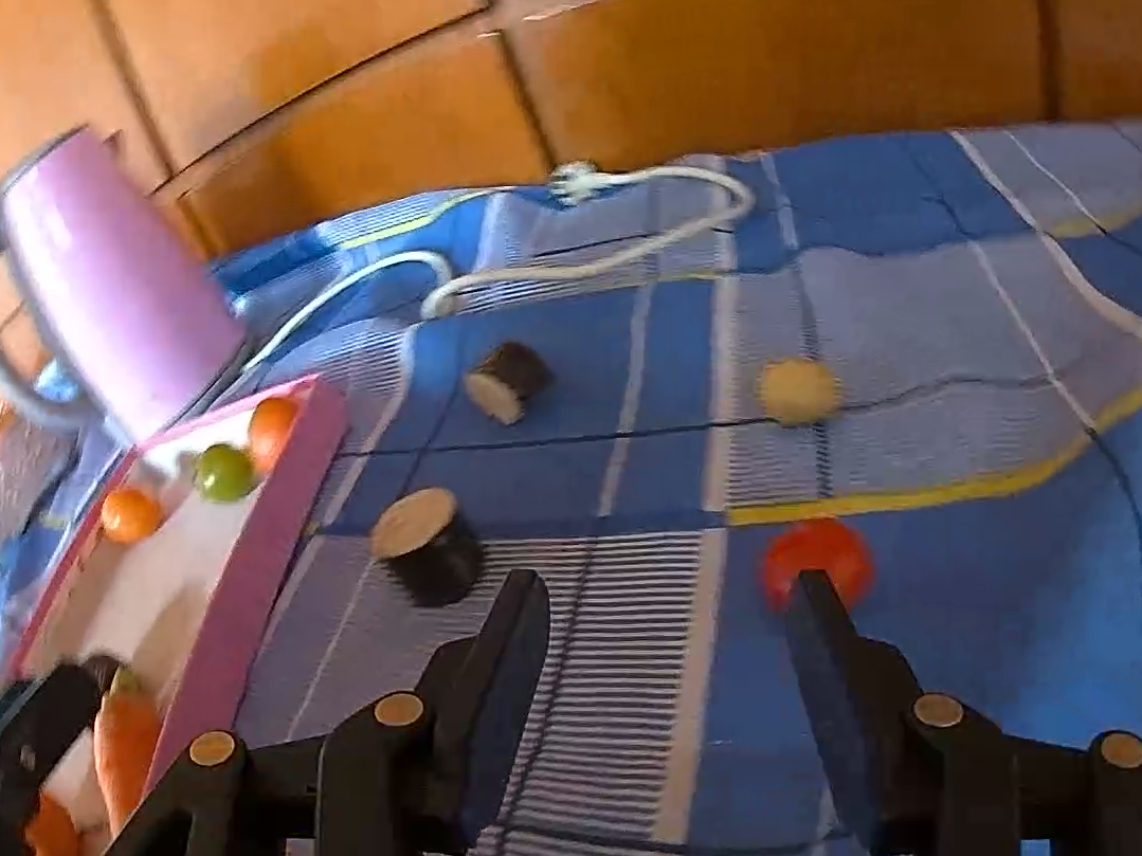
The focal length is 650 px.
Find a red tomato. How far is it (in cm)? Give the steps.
Location: (818, 543)
Endpoints: (761, 566), (871, 561)
Apparent size = √((871 - 761)² + (566 - 561)²) = 110 px
True size ≈ 3.0 cm
Distance from the camera = focal length × true size / apparent size = 650 × 3.0 / 110 = 17.7 cm
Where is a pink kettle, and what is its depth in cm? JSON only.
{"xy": [130, 314], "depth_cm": 33.1}
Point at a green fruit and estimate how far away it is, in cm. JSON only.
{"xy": [224, 476], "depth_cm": 26.9}
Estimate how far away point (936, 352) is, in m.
0.243
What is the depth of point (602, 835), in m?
0.136
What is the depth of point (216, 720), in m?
0.168
